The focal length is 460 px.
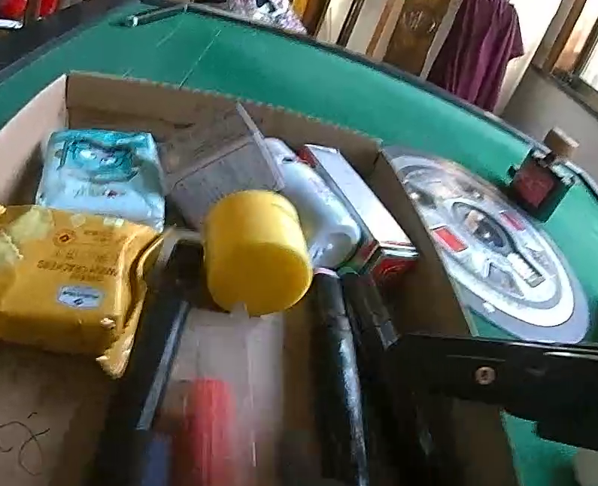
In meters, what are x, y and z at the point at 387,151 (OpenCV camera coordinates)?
(0.079, -0.081, 0.399)

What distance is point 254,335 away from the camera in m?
0.175

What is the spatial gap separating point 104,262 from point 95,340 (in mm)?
27

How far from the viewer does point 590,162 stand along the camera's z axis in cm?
151.6

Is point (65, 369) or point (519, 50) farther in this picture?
point (519, 50)

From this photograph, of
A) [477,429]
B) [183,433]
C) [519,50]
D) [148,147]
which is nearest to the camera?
[183,433]

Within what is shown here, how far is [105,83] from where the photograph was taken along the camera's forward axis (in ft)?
0.804

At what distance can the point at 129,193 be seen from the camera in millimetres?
187

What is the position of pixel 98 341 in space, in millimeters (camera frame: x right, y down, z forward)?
(-60, 28, 127)

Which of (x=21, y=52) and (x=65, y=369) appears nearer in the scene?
(x=65, y=369)

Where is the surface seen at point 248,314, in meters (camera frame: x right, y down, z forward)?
(-0.020, 0.028, 0.178)

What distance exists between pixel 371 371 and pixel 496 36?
1.301 m

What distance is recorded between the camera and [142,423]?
11.5 cm

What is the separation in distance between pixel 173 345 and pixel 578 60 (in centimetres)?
234.6

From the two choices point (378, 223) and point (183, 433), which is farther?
point (378, 223)

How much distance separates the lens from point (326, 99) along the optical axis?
0.455 m

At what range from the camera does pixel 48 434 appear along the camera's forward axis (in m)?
0.116

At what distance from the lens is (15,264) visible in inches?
5.14

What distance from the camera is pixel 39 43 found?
0.357 metres

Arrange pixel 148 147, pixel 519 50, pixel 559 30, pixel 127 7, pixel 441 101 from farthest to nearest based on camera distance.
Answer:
1. pixel 559 30
2. pixel 519 50
3. pixel 441 101
4. pixel 127 7
5. pixel 148 147

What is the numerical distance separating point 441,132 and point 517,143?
0.252 meters

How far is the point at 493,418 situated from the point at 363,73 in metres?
0.552

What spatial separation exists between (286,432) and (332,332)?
44mm
